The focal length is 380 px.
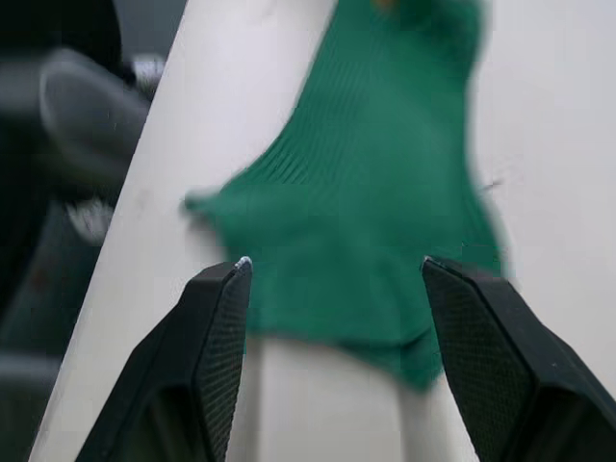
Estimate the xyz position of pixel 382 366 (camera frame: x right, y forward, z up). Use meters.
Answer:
(0.025, 0.125, -0.046)

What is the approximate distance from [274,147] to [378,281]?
71 millimetres

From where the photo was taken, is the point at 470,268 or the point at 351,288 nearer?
the point at 470,268

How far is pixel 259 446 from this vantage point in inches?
4.48

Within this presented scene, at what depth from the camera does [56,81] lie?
0.265 m

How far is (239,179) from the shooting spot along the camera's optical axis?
150 mm

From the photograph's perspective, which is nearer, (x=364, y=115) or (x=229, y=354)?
(x=229, y=354)

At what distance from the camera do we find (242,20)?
0.190 metres

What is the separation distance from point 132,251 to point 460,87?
0.175m

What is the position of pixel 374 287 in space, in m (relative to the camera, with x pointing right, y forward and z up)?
(0.024, 0.134, -0.021)

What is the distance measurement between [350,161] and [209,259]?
74 millimetres

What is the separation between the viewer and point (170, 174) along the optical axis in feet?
0.485

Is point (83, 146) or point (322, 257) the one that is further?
point (83, 146)

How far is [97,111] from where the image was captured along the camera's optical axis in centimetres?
28.6

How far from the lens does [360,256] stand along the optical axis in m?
0.139

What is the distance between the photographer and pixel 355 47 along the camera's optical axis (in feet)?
0.642

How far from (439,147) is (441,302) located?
0.336ft

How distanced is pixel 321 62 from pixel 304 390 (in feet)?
0.498

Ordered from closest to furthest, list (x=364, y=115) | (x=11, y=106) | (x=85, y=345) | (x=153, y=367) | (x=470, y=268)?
(x=153, y=367), (x=470, y=268), (x=85, y=345), (x=364, y=115), (x=11, y=106)

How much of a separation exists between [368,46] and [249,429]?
185 mm

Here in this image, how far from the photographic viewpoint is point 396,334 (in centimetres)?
12.6

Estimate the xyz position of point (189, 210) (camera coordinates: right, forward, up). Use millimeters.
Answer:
(-45, 142, 7)

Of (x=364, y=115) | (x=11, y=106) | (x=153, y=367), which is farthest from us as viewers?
(x=11, y=106)
